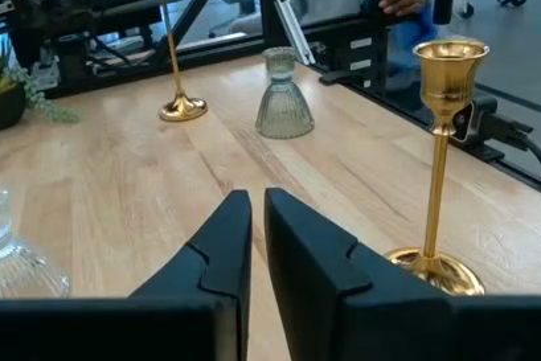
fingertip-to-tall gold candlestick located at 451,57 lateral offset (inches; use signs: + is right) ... +4.0
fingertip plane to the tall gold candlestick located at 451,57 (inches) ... 4.0
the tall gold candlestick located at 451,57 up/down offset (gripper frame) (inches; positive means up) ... +0.7
